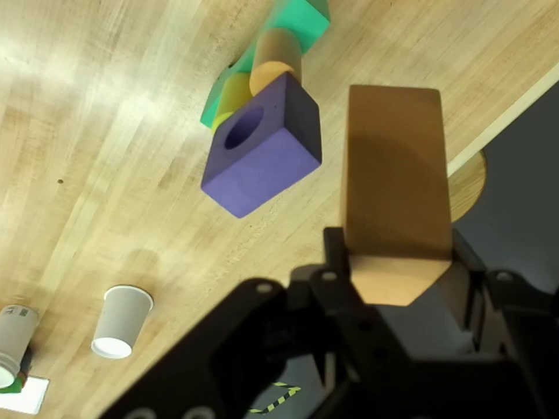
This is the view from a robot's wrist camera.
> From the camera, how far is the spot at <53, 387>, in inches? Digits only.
36
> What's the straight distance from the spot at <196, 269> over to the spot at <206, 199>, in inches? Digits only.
6
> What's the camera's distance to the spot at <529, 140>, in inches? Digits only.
60
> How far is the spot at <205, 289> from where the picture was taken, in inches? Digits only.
27
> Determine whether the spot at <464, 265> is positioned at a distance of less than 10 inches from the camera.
yep
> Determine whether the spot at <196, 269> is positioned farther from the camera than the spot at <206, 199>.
yep
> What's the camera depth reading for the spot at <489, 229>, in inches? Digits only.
72
